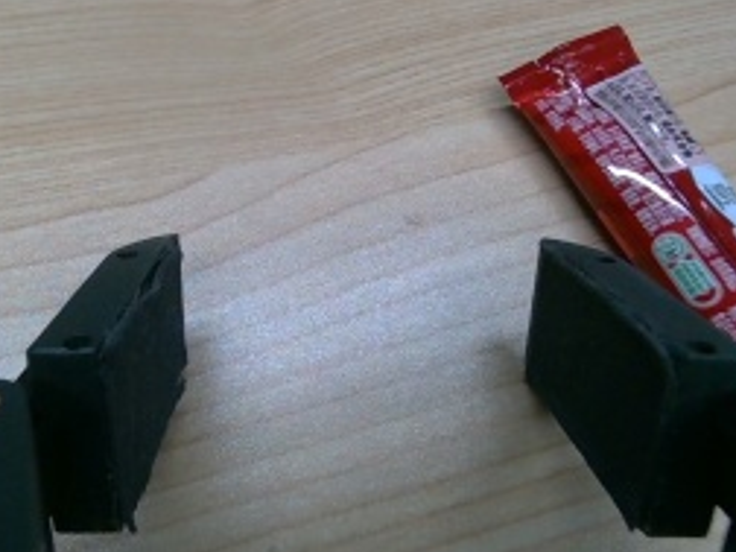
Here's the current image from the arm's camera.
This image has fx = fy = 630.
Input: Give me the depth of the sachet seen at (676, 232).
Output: roughly 116 millimeters
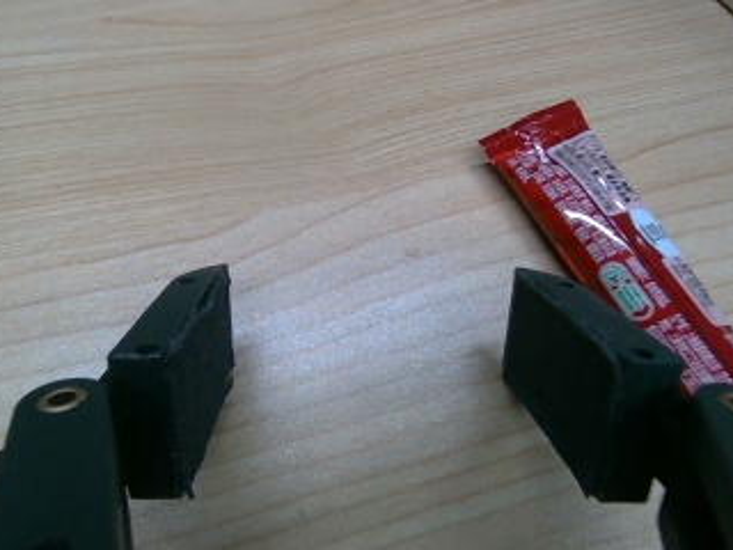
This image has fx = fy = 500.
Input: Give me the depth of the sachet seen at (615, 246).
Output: roughly 117 millimeters
